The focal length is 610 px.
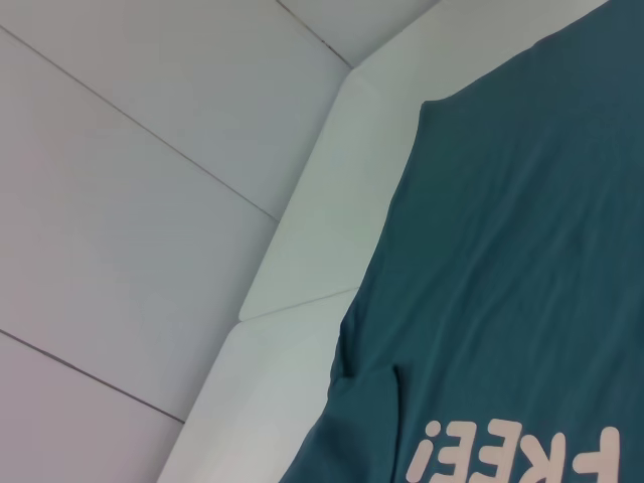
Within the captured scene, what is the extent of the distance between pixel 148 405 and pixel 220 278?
9.23 inches

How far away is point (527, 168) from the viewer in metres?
0.59

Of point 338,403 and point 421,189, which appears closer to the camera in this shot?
point 338,403

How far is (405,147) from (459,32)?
0.701 ft

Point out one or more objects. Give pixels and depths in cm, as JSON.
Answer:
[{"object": "shirt", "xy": [522, 252], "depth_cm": 52.6}]

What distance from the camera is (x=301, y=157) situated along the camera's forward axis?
46.66 inches

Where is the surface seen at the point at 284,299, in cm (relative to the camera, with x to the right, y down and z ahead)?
(-6.4, 8.1, 88.9)

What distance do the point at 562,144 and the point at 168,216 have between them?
2.185 ft

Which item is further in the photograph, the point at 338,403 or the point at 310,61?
the point at 310,61

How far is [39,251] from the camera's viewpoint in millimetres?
906

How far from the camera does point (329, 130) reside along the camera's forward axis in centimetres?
117.1

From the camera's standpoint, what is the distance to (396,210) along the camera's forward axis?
74.8 centimetres

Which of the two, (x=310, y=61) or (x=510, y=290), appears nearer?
(x=510, y=290)

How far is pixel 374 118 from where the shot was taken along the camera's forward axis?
1008 millimetres

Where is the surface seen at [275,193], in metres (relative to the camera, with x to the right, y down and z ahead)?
(-0.099, -0.094, 1.142)

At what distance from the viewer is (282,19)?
120.8 centimetres

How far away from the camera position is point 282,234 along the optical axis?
105.4 centimetres

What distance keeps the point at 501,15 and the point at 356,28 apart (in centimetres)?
40.9
